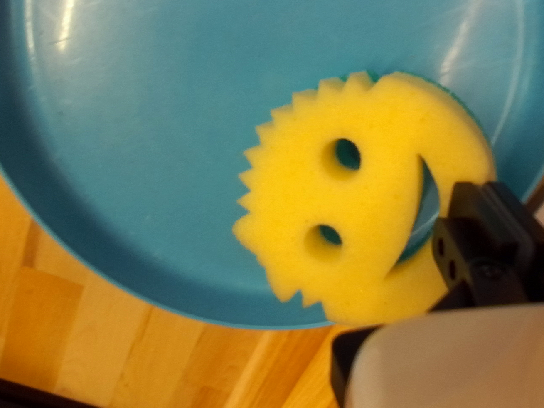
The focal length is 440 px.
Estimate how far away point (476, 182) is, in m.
0.156
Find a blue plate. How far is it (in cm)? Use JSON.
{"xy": [125, 89], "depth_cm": 19.9}
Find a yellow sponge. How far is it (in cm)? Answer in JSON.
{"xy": [333, 180], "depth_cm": 17.4}
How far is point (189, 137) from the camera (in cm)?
20.9
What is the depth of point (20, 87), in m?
0.196
